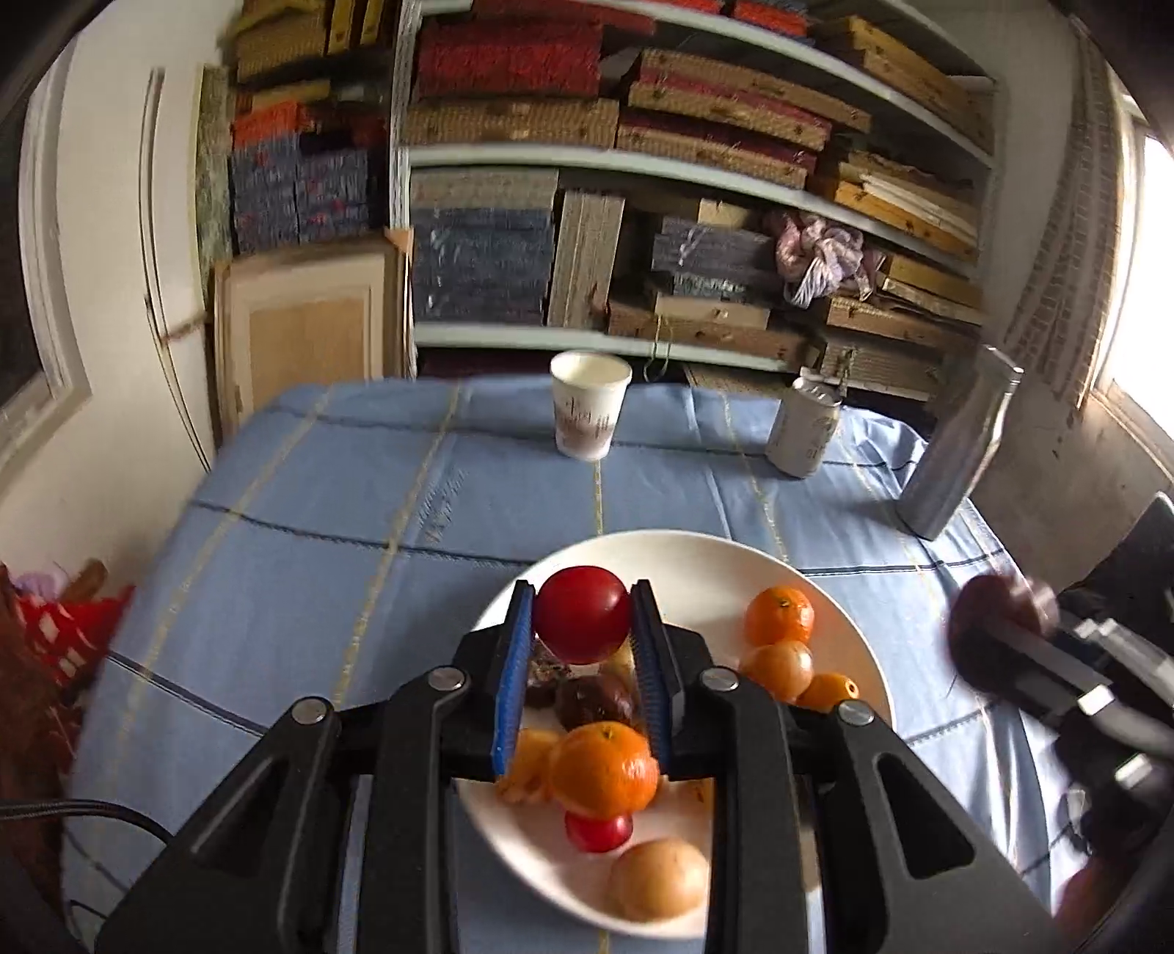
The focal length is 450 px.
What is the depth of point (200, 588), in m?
0.244
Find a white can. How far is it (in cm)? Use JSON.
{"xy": [805, 424], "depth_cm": 40.3}
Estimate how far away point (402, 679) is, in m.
0.239
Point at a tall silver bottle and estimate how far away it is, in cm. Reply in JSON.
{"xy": [958, 448], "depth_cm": 32.8}
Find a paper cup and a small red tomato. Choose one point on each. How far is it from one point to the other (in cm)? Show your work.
Paper cup: pixel (588, 404), depth ≈ 38.6 cm
Small red tomato: pixel (582, 613), depth ≈ 11.2 cm
Difference across the image ≈ 10.1 cm
Depth difference = 38.6 - 11.2 = 27.4 cm
Total distance = √(difference across the image² + depth difference²) = √(10.1² + 27.4²) = 29.2 cm
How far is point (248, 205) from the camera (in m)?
0.902
